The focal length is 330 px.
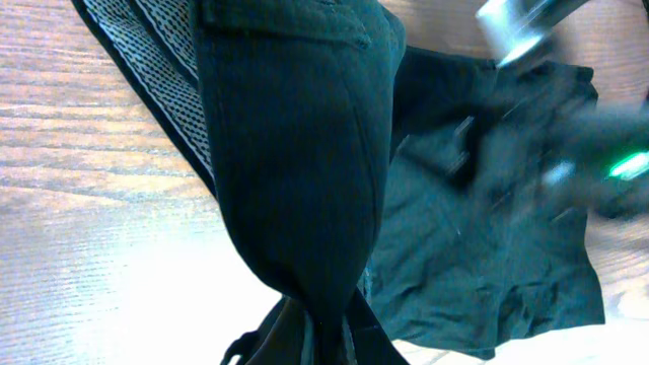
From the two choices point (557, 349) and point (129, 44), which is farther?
point (557, 349)

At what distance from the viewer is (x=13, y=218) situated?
21.4 cm

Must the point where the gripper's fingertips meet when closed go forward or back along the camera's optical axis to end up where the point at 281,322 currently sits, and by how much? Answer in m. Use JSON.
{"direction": "back", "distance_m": 0.027}

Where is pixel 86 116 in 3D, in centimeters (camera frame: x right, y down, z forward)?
(-16.6, -4.7, 22.6)

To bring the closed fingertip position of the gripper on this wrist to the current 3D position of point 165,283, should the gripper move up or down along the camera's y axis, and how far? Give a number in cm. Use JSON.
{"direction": "down", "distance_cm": 4.2}

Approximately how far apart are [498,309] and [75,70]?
424mm

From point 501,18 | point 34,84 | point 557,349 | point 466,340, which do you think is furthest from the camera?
point 557,349

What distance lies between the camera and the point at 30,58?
0.21 metres

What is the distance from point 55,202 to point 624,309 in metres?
0.64

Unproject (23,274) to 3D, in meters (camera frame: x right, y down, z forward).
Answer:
(-0.201, 0.060, 0.217)

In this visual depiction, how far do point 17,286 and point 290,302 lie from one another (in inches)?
9.55

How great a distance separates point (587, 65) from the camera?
397 millimetres

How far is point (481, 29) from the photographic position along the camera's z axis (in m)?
0.34

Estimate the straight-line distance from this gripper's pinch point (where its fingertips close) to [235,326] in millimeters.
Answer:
202

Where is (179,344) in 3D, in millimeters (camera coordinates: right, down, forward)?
(-113, 123, 250)

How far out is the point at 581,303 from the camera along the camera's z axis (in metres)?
0.36

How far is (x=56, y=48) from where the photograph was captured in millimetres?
219

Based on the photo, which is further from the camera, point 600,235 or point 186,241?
point 600,235

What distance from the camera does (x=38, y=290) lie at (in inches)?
8.64

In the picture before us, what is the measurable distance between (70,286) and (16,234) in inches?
1.86

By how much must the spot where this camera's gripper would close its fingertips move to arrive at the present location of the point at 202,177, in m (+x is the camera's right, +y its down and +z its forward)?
(-0.094, -0.038, 0.154)

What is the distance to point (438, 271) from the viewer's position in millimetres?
316

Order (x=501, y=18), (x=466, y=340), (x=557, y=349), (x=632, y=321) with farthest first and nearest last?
(x=632, y=321) → (x=557, y=349) → (x=466, y=340) → (x=501, y=18)

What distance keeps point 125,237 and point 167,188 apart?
0.150 ft

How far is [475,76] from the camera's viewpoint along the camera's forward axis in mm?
319

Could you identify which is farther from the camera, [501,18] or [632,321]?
[632,321]

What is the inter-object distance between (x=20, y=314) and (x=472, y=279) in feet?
1.20
